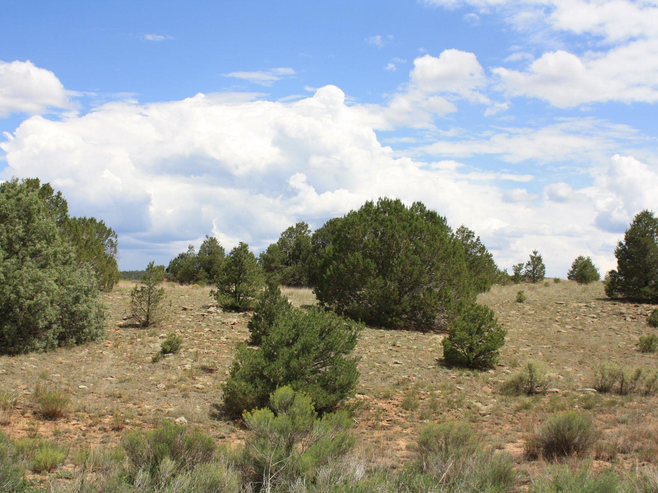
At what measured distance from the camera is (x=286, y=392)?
6938 mm

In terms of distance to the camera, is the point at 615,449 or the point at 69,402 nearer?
the point at 615,449

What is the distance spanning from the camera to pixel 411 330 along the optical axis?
18107 millimetres

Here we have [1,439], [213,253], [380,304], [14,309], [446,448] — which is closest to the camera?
[1,439]

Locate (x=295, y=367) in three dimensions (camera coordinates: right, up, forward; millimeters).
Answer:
(-619, -2219, 8614)

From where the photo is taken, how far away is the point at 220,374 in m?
11.0

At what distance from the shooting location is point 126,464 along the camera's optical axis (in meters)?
5.71

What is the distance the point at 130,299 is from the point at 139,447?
15095mm

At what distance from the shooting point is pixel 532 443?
23.5 feet

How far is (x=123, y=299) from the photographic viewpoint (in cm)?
1942

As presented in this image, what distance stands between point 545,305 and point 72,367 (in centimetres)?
2090

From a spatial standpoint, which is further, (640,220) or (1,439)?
(640,220)

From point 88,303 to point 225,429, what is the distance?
7.00m

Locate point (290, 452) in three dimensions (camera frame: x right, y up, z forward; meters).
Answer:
(-0.46, -2.51, 5.74)

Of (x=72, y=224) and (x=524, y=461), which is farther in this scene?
(x=72, y=224)

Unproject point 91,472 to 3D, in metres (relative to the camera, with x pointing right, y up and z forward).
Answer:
(-2.75, -2.61, 5.44)

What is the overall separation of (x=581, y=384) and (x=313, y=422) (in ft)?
27.7

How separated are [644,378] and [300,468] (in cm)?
970

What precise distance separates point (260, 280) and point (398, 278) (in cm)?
520

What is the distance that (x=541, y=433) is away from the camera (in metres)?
7.08

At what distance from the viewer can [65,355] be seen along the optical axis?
11.5m

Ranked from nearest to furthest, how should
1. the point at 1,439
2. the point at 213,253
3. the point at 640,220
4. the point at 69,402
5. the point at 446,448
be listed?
1. the point at 1,439
2. the point at 446,448
3. the point at 69,402
4. the point at 640,220
5. the point at 213,253

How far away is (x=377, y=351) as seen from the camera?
1436cm
